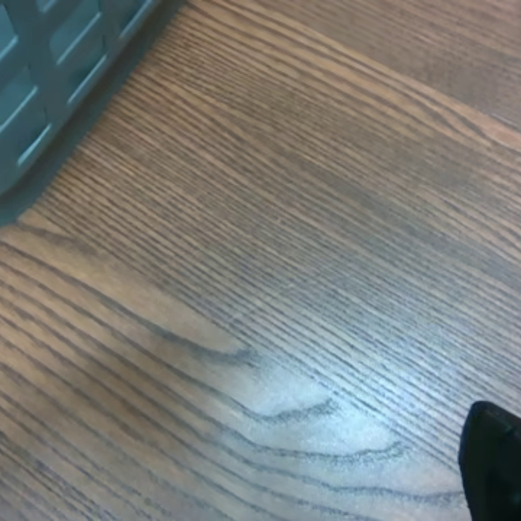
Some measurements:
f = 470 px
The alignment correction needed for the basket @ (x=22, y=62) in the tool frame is 5.2 cm left and 6.5 cm up.
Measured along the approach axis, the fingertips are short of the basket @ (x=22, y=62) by 7.3 cm.
